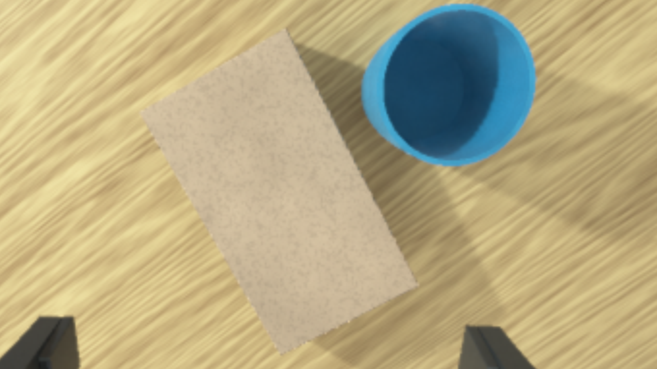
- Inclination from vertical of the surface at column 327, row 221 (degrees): 90°
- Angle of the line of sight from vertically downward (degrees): 9°
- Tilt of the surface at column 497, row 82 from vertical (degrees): 2°
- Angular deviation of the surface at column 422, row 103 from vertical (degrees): 90°
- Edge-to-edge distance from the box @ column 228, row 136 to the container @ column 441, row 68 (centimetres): 1.8 centimetres
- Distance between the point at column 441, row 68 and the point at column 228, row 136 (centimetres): 13.5 centimetres
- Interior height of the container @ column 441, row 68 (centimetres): 8.6 centimetres
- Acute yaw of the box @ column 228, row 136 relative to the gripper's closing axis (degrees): 60°
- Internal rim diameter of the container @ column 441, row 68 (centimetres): 6.6 centimetres
